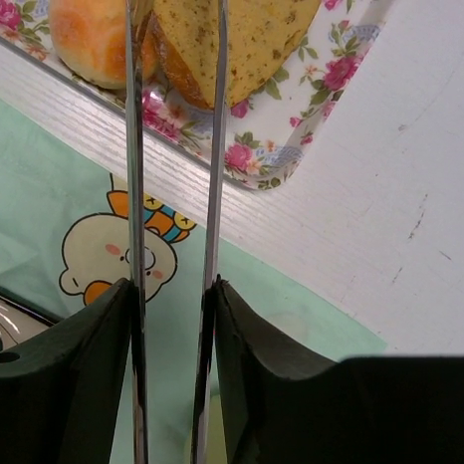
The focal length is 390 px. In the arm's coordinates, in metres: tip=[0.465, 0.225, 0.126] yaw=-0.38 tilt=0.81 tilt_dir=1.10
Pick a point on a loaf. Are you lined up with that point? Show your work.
Loaf: pixel (267, 29)
Going straight down, the gripper lands at: (164, 256)
Offset right in the picture: about 0.054 m
Offset up in the picture: about 0.129 m
Picture right, in the arm's axes = (cos(yaw), sin(yaw)) = (cos(-0.38), sin(-0.38)) = (0.929, -0.371)
Picture up, in the arm's axes = (-sin(yaw), cos(yaw)) = (0.371, 0.929)
Move = offset right * picture right + offset up * picture up = 0.054 * (0.929, -0.371) + 0.129 * (0.371, 0.929) = (0.098, 0.100) m
New position = tip + move = (0.465, 0.225) + (0.098, 0.100) = (0.563, 0.325) m
Distance to move = sqrt(0.098^2 + 0.100^2) = 0.140 m
Lined up (within 0.02 m)? 0.140 >= 0.02, so no
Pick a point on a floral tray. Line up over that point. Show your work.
Floral tray: pixel (299, 99)
Going straight down, the gripper lands at: (164, 256)
Offset right in the picture: about 0.085 m
Offset up in the picture: about 0.103 m
Picture right, in the arm's axes = (cos(yaw), sin(yaw)) = (cos(-0.38), sin(-0.38)) = (0.929, -0.371)
Picture up, in the arm's axes = (-sin(yaw), cos(yaw)) = (0.371, 0.929)
Move = offset right * picture right + offset up * picture up = 0.085 * (0.929, -0.371) + 0.103 * (0.371, 0.929) = (0.117, 0.064) m
New position = tip + move = (0.465, 0.225) + (0.117, 0.064) = (0.582, 0.289) m
Distance to move = sqrt(0.117^2 + 0.064^2) = 0.133 m
Already lined up (within 0.02 m)? 0.133 >= 0.02, so no
